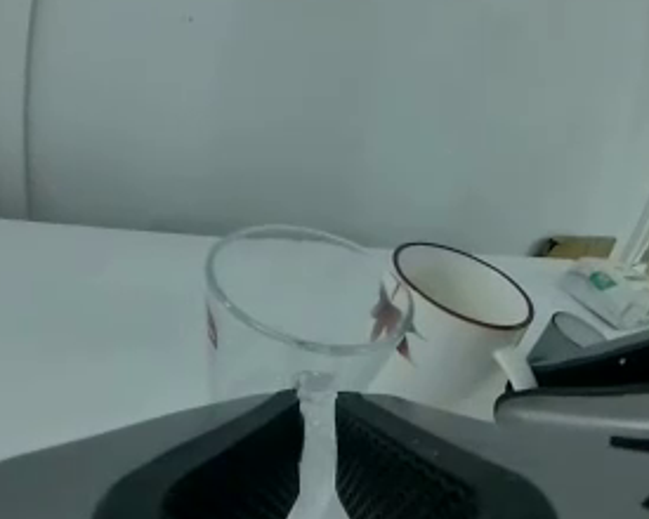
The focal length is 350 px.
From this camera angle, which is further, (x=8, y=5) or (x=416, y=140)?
(x=416, y=140)

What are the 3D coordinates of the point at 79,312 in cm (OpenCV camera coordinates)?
(-16.8, 4.0, 21.4)

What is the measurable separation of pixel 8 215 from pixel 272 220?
1.116 feet

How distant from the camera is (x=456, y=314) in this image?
0.483ft

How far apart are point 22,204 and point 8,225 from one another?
96mm

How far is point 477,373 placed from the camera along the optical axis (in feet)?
0.512

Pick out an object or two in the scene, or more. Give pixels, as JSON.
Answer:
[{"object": "clear glass cup", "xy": [291, 307]}]

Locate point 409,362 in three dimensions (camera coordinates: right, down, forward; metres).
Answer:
(0.040, 0.048, 0.163)

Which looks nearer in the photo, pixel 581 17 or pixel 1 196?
pixel 1 196

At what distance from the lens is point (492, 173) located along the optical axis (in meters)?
0.629

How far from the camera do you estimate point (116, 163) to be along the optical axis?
0.364m

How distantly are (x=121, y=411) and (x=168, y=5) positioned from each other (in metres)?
0.377

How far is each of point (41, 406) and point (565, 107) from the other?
90.4 centimetres

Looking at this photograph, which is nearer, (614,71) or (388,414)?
(388,414)

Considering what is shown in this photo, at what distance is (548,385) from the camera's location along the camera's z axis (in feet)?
0.452

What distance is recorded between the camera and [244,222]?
18.48 inches

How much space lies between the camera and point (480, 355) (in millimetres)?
149

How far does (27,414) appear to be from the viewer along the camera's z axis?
0.143 m
